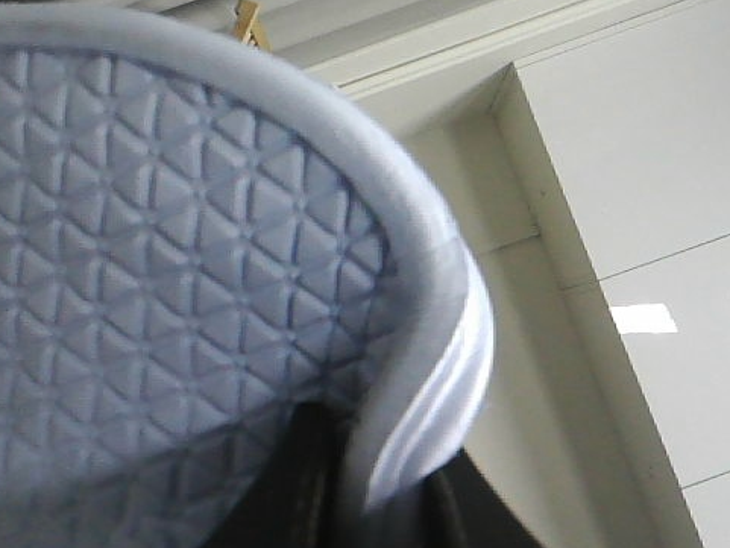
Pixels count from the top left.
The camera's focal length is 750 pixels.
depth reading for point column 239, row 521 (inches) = 3
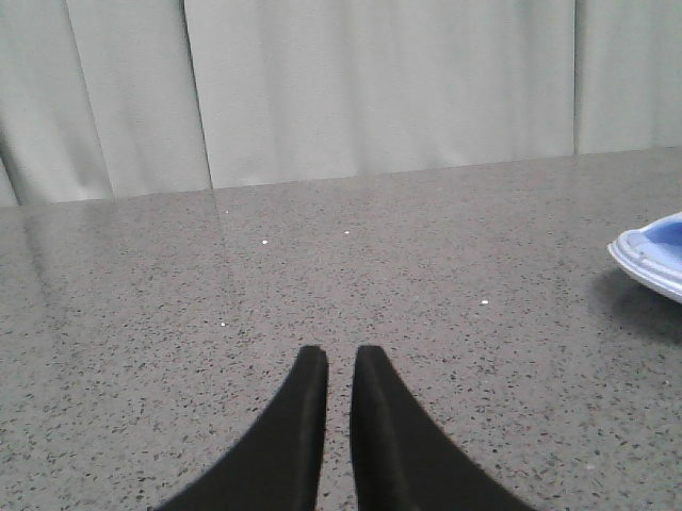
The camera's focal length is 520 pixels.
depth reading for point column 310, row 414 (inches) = 3
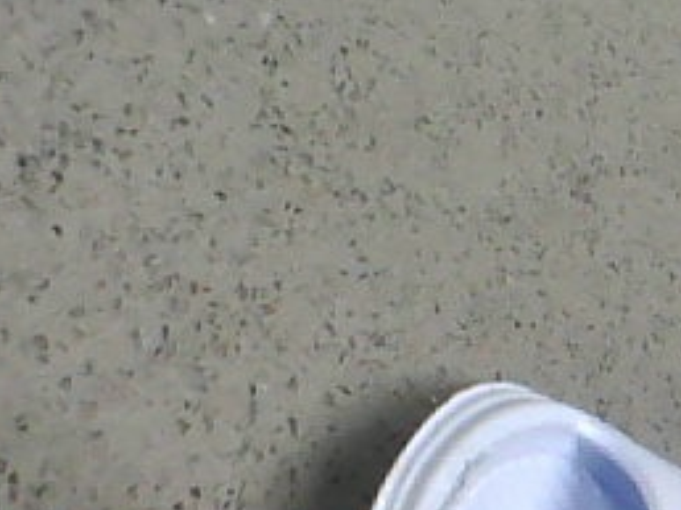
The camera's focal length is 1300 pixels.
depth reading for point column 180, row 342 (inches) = 9
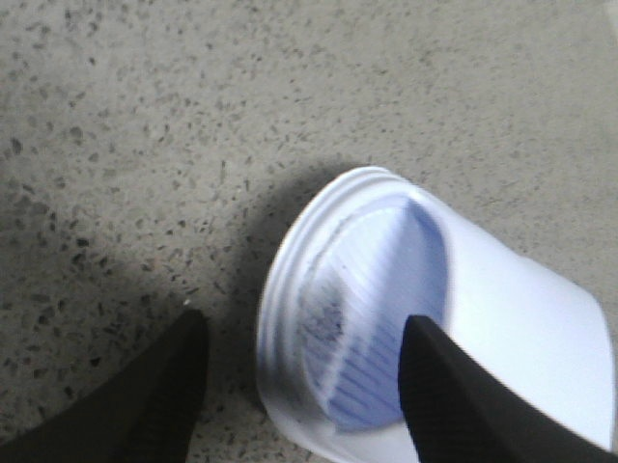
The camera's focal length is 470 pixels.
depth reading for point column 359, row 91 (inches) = 7
